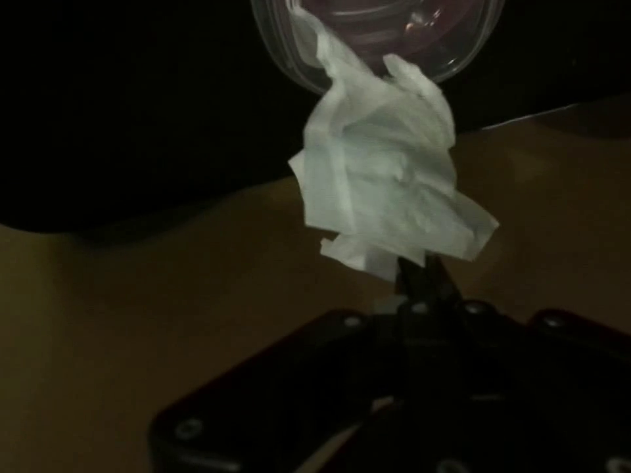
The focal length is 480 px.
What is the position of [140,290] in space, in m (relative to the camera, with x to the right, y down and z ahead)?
(-0.167, 0.052, 0.468)

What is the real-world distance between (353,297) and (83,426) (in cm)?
23.7

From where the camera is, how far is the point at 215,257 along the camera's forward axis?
0.48 m

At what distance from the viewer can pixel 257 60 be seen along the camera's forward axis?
43.7 centimetres

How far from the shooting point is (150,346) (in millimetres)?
422

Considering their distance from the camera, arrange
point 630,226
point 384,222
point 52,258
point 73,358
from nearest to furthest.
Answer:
1. point 384,222
2. point 630,226
3. point 73,358
4. point 52,258

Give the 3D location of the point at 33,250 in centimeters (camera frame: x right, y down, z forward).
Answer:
(-30.6, 1.5, 53.3)

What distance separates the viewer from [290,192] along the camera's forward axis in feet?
1.68

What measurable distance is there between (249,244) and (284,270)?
2.14 inches

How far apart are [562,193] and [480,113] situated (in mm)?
122

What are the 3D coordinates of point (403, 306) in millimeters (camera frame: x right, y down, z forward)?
(24, 19, 129)

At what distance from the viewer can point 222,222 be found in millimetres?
506

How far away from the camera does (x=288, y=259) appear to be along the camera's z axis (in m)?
0.45

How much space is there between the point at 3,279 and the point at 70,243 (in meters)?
0.07

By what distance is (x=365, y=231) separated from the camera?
0.16 metres

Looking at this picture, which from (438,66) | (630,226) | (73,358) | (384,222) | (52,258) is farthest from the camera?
(52,258)

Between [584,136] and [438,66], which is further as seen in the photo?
[584,136]

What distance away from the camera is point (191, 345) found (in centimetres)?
41.4

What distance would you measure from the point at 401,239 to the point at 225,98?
0.34 metres

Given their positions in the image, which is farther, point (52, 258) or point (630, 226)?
point (52, 258)

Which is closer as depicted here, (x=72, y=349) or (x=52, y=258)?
(x=72, y=349)

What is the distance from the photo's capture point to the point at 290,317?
411mm
